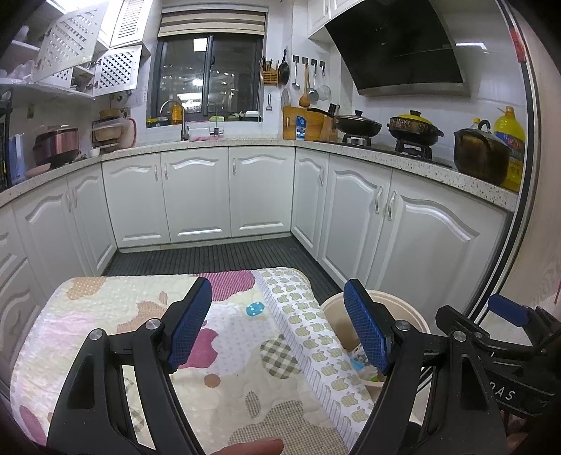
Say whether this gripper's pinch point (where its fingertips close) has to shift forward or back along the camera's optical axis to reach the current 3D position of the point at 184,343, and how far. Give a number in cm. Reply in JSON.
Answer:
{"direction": "back", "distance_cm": 5.6}

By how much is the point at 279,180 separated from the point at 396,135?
876 mm

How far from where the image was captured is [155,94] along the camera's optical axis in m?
1.51

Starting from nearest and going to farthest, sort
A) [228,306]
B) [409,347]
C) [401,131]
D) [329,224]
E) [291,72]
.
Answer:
[409,347], [228,306], [401,131], [329,224], [291,72]

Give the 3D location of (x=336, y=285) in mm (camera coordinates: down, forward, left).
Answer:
(326, 1189, -340)

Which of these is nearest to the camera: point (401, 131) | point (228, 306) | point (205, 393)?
point (205, 393)

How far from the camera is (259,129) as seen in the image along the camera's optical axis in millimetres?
1833

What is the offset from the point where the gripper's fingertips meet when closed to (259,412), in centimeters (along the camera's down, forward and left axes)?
(17.5, 5.0, 2.0)

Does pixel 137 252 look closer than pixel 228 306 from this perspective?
No

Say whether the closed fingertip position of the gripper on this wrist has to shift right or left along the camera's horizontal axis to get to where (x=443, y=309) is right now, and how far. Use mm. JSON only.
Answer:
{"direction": "right", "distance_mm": 124}

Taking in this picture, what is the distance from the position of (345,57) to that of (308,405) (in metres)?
1.81

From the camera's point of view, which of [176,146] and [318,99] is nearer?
[176,146]

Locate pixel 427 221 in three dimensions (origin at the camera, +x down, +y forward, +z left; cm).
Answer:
(-2.3, 55.0, -46.4)

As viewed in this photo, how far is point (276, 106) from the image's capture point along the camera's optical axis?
1.78m

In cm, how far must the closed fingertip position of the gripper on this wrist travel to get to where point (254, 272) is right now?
31.8

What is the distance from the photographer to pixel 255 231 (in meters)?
1.63

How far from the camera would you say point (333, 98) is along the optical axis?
1589mm

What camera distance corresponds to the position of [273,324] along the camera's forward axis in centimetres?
31.5

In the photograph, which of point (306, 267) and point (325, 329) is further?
point (306, 267)

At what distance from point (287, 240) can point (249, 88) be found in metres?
1.52

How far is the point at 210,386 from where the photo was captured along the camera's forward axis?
20.6 cm

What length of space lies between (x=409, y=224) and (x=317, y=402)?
2.064 feet

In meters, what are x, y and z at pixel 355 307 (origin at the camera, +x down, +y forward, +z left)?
(0.040, 0.100, -0.040)

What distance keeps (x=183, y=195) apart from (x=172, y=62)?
1.44m

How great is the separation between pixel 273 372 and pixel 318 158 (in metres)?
1.14

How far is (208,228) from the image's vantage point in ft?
4.94

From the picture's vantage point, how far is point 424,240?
57.1cm
